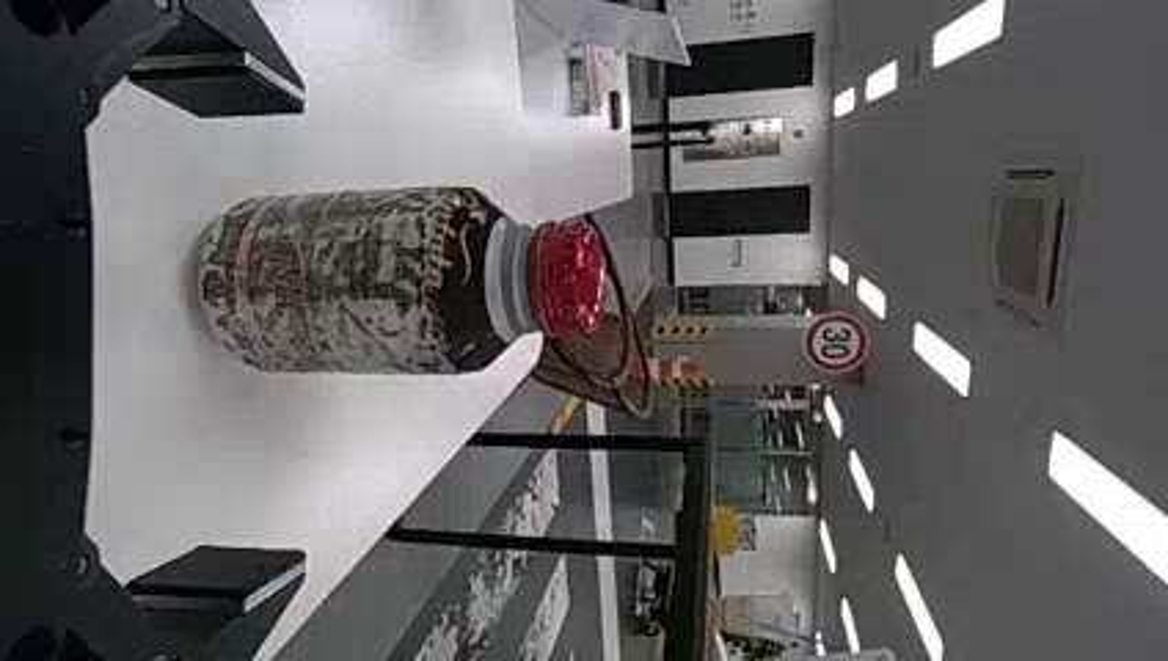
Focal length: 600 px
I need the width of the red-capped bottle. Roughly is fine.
The red-capped bottle has a width of 2 inches.

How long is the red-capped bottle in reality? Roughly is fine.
The physical length of the red-capped bottle comes to roughly 5 inches.

